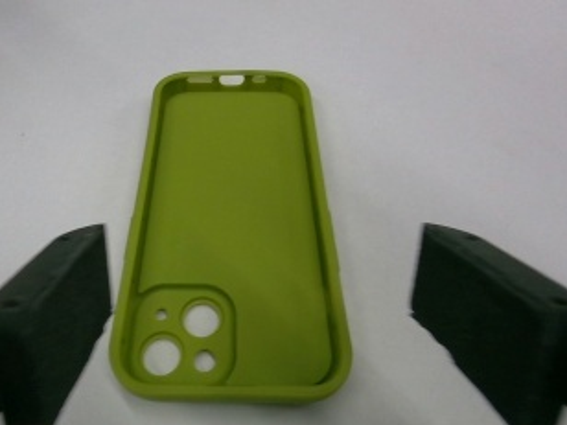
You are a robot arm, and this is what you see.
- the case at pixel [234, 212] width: 77 millimeters.
